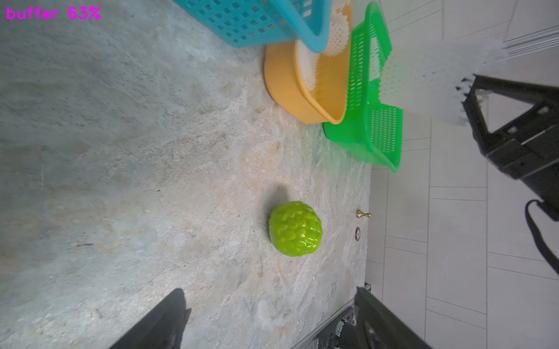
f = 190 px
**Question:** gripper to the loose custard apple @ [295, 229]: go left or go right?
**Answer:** right

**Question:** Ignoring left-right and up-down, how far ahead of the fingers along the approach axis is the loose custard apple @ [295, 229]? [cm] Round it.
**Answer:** around 13 cm

